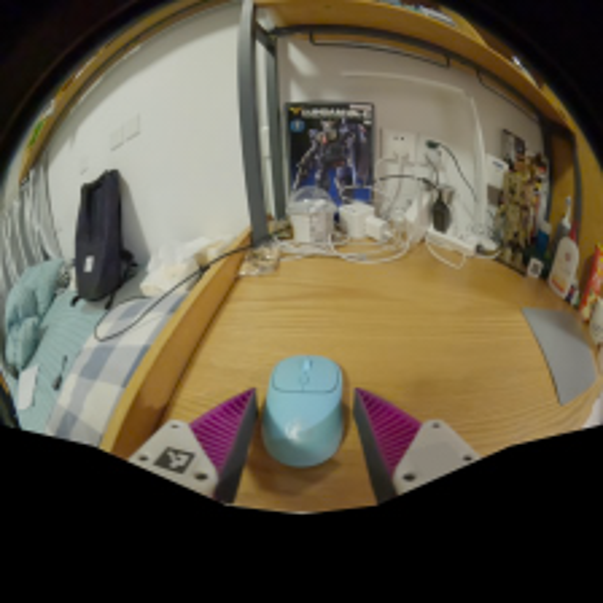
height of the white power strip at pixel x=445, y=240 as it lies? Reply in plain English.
The white power strip at pixel x=445, y=240 stands 3 cm high.
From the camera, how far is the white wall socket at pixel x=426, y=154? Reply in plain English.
From the viewpoint of this photo, the white wall socket at pixel x=426, y=154 is 44 cm away.
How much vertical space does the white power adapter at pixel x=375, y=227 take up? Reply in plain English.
The white power adapter at pixel x=375, y=227 rises 4 cm from the table.
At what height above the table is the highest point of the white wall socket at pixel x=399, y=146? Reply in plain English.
Measured up from the table, the highest point of the white wall socket at pixel x=399, y=146 is at 24 cm.
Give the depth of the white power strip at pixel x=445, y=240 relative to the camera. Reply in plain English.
Relative to the camera, the white power strip at pixel x=445, y=240 sits at a depth of 43 cm.
